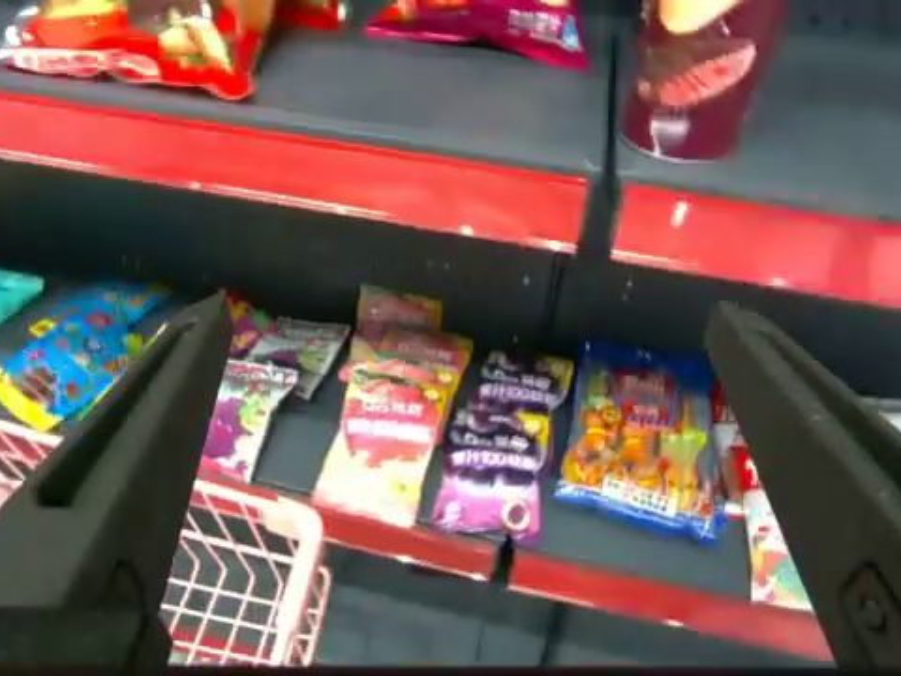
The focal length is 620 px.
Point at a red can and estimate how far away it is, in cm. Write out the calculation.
Location: (710, 38)
Opposite edges: (637, 64), (755, 84)
Size in the image = sqrt((755 - 637)^2 + (84 - 64)^2) = 120 px
Real size ≈ 6.5 cm
Depth = focal length * real size / size in the image = 620 * 6.5 / 120 = 33.6 cm
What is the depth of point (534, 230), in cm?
38.5
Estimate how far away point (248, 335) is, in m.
0.800
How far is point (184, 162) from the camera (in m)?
0.431
